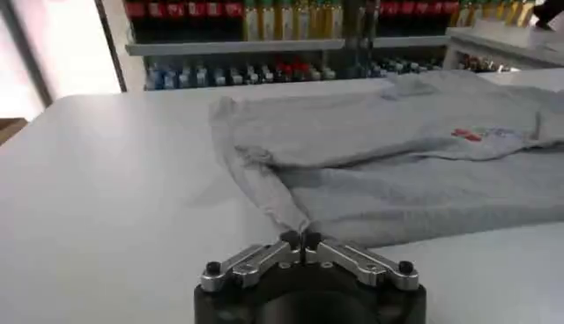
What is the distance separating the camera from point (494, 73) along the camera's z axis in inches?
24.79

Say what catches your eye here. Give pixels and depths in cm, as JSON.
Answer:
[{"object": "shirt", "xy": [397, 166], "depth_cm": 31.6}]

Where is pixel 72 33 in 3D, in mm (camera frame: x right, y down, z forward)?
(-1151, -723, 1578)

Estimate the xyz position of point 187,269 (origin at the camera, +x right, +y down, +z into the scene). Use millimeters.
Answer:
(-68, 74, 206)

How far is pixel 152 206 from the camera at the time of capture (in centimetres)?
26.1

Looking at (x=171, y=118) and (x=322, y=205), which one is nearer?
(x=322, y=205)

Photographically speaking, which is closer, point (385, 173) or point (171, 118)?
point (385, 173)

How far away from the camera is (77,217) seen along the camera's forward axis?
249mm

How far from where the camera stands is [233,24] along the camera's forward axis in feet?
3.872

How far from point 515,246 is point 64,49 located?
2.093 m

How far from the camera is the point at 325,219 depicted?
0.761 feet

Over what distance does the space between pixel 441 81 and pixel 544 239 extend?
39.7 cm

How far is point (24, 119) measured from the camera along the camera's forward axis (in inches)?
64.96

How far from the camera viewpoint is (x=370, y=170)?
308 millimetres

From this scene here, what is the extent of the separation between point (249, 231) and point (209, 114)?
0.243 m

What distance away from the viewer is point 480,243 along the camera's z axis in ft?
0.748

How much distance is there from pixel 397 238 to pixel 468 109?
0.322 meters
